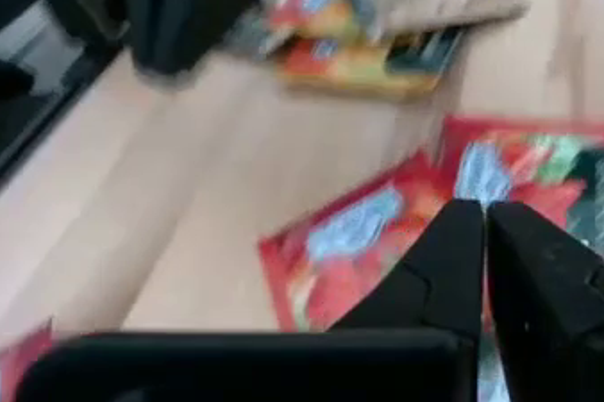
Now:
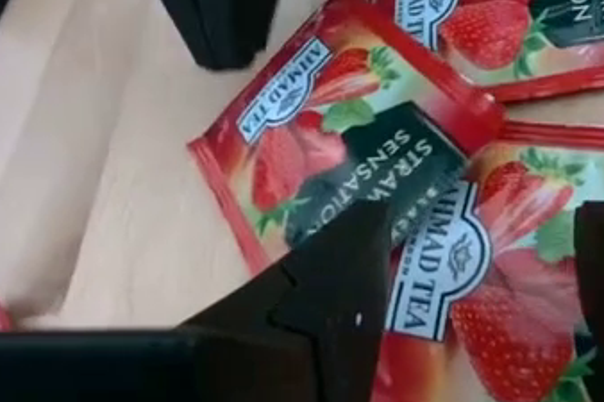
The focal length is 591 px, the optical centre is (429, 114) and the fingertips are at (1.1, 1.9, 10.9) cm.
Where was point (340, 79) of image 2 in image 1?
[405, 228]
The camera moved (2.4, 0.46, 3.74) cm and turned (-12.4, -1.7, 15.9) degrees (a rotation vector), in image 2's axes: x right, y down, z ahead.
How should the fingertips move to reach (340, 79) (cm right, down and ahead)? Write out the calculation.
Same point in image 1: (405, 228)
Lens distortion: small
Corrected for the turn = (405, 228) rotated by (12.4, 1.7, -15.9) degrees = (437, 100)
Disparity in x = 437 - 340 = 97 px
Pixels from centre = 437 - 429 = 8 px
Depth = (focal length · move right - pixels from centre · move ahead) / disparity = (591 · 2.4 - 8 · 3.74) / 97 = (1418.4 - 29.92) / 97 = 1388.48 / 97 = 14.3 cm
Right of the camera = (x - centre x) · depth / focal length = (340 - 429) · 14.3 / 591 = -2.2 cm
Down from the camera = (y - centre y) · depth / focal length = (79 - 114) · 14.3 / 591 = -0.8 cm
Offset = (right, down, depth) - fingertips = (-2.2, -0.8, 14.3) - (1.1, 1.9, 10.9) = (-3.3, -2.7, 3.4) cm
Between the fingers? no
